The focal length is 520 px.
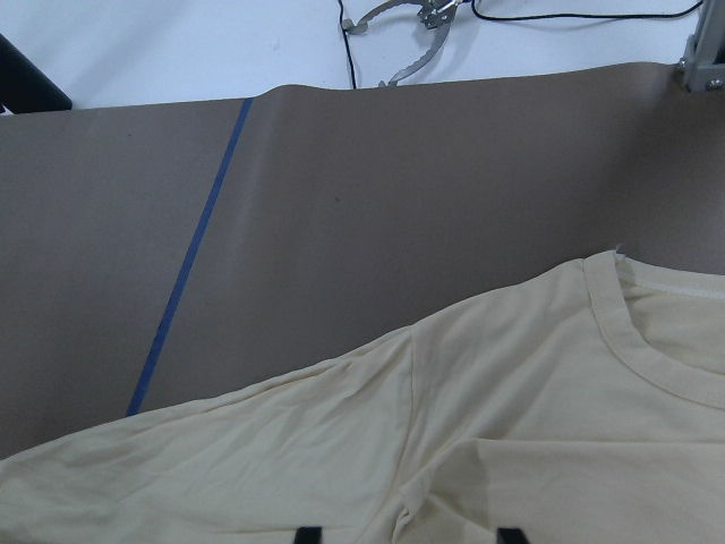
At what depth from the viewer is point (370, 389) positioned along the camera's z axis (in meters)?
0.340

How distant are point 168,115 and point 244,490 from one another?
37.9 centimetres

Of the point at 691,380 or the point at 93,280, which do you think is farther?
the point at 93,280

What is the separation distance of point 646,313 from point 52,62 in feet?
3.073

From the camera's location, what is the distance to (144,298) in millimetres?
431

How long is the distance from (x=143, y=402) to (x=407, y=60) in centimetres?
46.4

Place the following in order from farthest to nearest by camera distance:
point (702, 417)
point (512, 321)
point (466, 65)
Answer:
point (466, 65) → point (512, 321) → point (702, 417)

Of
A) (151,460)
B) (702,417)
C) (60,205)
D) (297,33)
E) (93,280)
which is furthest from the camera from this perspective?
(297,33)

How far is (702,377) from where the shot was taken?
0.286 meters

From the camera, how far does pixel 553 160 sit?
37.5cm

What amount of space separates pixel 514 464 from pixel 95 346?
13.06 inches

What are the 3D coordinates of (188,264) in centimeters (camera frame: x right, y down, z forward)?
(-14.5, -0.5, 43.4)

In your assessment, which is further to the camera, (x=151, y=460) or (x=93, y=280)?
(x=93, y=280)

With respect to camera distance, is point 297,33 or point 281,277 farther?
point 297,33

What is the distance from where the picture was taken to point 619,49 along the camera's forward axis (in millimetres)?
531

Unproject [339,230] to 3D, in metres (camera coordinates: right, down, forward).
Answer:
(-0.019, -0.031, 0.404)

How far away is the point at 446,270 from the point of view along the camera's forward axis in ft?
1.189

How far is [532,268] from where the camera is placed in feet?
1.130

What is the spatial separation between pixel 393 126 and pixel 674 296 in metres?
0.243

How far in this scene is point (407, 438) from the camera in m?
0.319

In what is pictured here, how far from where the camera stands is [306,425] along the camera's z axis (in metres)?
0.341

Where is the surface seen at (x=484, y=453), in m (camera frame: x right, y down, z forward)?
(0.069, 0.106, 0.302)

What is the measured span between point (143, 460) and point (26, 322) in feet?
0.632
